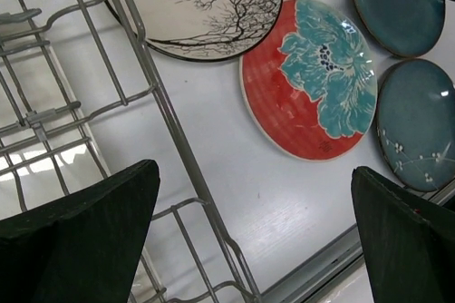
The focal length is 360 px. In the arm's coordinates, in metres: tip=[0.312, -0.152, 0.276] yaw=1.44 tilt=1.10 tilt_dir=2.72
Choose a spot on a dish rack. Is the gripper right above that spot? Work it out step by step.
Dish rack: pixel (2, 47)
Where the gripper would land: (144, 176)
Error right in the picture ~ -0.128 m
Error up in the picture ~ 0.103 m
Picture right, in the arm's axes = (cos(yaw), sin(yaw)) = (cos(1.44), sin(1.44)) = (0.130, 0.991)
Picture up, in the arm's axes = (-sin(yaw), cos(yaw)) = (-0.991, 0.130)
Move = error right * picture right + error up * picture up = -0.128 * (0.130, 0.991) + 0.103 * (-0.991, 0.130) = (-0.119, -0.113) m
Goal = tip + move = (0.312, -0.152) + (-0.119, -0.113) = (0.193, -0.265) m
Length of the move = sqrt((-0.119)**2 + (-0.113)**2) = 0.164 m
Lined up (within 0.02 m)? 0.164 >= 0.02, so no
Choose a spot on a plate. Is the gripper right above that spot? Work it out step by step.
Plate: pixel (308, 81)
Where the gripper would land: (144, 176)
Error right in the picture ~ 0.204 m
Error up in the picture ~ 0.129 m
Picture right, in the arm's axes = (cos(yaw), sin(yaw)) = (cos(1.44), sin(1.44)) = (0.130, 0.991)
Picture up, in the arm's axes = (-sin(yaw), cos(yaw)) = (-0.991, 0.130)
Move = error right * picture right + error up * picture up = 0.204 * (0.130, 0.991) + 0.129 * (-0.991, 0.130) = (-0.101, 0.219) m
Goal = tip + move = (0.312, -0.152) + (-0.101, 0.219) = (0.211, 0.067) m
Length of the move = sqrt((-0.101)**2 + 0.219**2) = 0.241 m
Lined up (within 0.02 m)? 0.241 >= 0.02, so no
